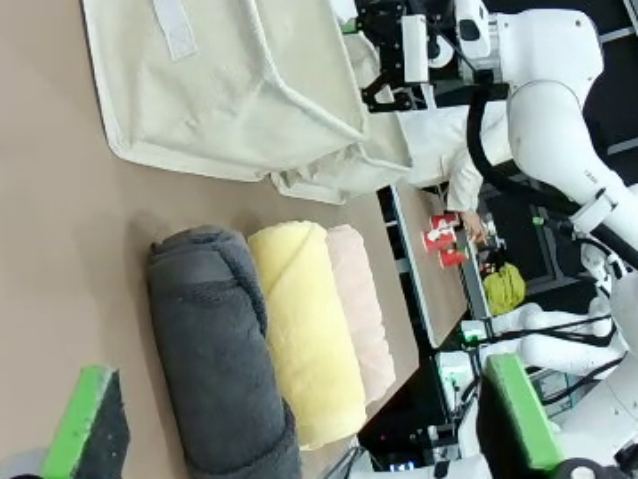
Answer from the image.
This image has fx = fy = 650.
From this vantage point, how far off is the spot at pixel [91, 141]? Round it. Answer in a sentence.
Relative to the camera, the spot at pixel [91, 141] sits at a depth of 17 in.
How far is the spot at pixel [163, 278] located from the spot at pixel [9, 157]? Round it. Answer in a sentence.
The real-world distance between the spot at pixel [163, 278] and the spot at pixel [9, 157] is approximately 5 in.
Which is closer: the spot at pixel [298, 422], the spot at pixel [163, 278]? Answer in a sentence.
Of the spot at pixel [298, 422] and the spot at pixel [163, 278], the lower depth value goes to the spot at pixel [163, 278].
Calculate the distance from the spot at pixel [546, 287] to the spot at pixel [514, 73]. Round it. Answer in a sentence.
The direct distance between the spot at pixel [546, 287] and the spot at pixel [514, 73] works out to 148 in.
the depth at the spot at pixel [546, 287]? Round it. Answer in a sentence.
From where the picture was taken, the spot at pixel [546, 287] is about 165 in away.
